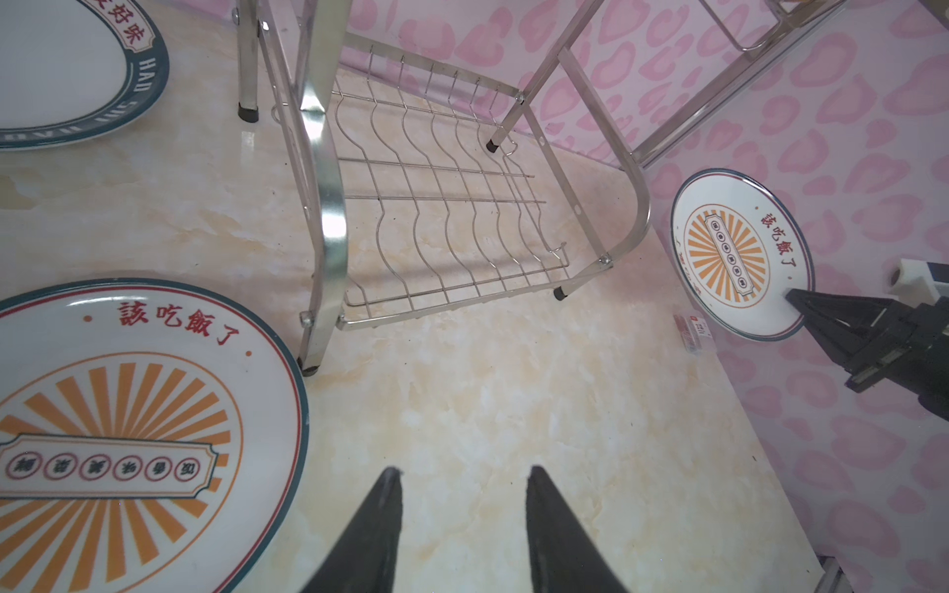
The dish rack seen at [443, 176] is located 37.0 cm from the end effector's fingertips.
